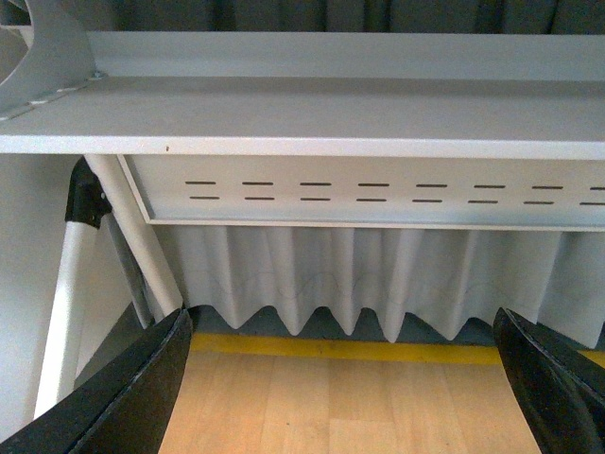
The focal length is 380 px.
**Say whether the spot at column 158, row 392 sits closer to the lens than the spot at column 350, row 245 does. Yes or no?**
yes

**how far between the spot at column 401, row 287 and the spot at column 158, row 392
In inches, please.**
26.7

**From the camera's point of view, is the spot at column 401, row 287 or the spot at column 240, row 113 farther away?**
spot at column 401, row 287

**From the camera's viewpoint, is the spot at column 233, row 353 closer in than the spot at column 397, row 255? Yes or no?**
no

